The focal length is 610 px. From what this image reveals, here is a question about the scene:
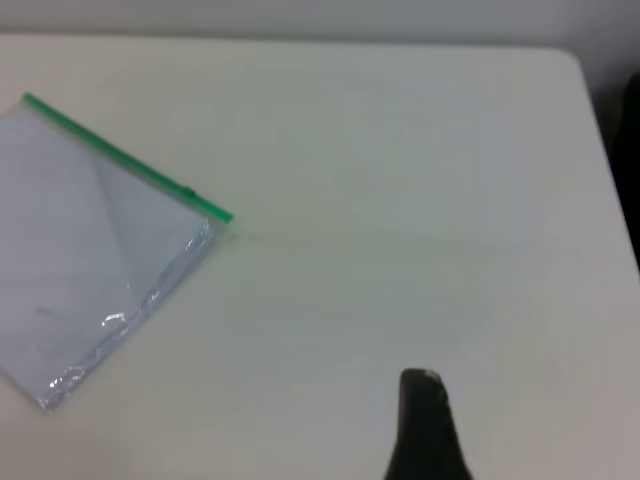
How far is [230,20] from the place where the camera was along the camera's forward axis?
742mm

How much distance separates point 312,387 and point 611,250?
0.31 metres

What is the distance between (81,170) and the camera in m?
0.63

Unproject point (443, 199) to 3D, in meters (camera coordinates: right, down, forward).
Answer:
(0.128, -0.045, 0.605)

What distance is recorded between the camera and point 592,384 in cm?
50.2

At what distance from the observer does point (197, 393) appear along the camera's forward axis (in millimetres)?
508

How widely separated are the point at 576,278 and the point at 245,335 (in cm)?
30.2

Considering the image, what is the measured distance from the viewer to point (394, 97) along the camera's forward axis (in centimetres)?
68.2

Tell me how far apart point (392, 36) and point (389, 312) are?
1.240 feet

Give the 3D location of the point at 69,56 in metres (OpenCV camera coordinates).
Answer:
(-0.291, -0.224, 0.729)

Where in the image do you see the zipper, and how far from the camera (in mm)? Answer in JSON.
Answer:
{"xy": [120, 155], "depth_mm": 639}

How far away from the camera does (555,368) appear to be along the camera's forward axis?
1.674 ft

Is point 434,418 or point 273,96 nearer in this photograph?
point 434,418

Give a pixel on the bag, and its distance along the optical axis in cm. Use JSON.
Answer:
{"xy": [90, 260], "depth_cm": 57.7}

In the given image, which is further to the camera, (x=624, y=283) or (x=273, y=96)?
(x=273, y=96)

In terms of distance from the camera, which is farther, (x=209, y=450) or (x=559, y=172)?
(x=559, y=172)

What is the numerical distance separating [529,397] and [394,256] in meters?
0.17

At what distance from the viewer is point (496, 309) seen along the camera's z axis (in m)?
0.54

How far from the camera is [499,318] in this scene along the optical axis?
0.54 meters
